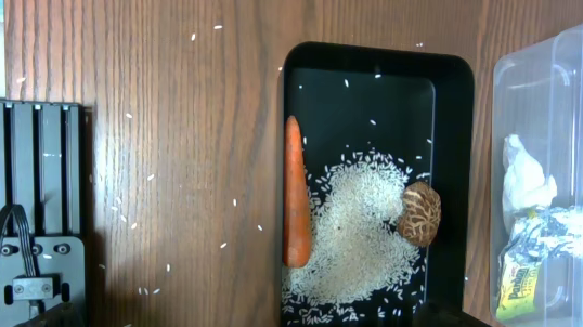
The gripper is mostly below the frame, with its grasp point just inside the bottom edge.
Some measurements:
The sideways correction needed to align the end effector with the carrot is 4 cm right.
In gripper coordinates, the offset from the fingertips to the black tray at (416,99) is 17 cm right, 0 cm up and 29 cm forward.
The remaining forward travel before the fingers are even with the carrot is 21 cm.
